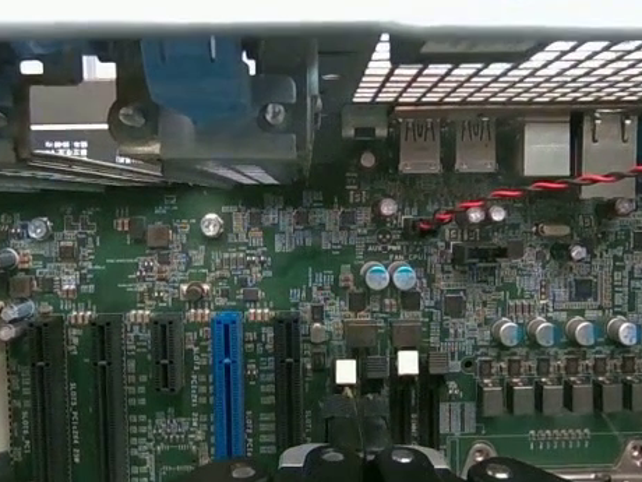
A string stretched from pixel [412, 393] to the motherboard at [295, 289] would measure 54mm.
Of pixel [31, 396] and pixel [24, 119], the one farther from the camera is pixel [31, 396].
Taking depth into account, pixel [236, 211] and pixel [487, 213] are 84mm apart.
The distance between the lens and pixel [247, 424] is 192mm.
From where the picture was taken, pixel [236, 211] is about 188mm away.
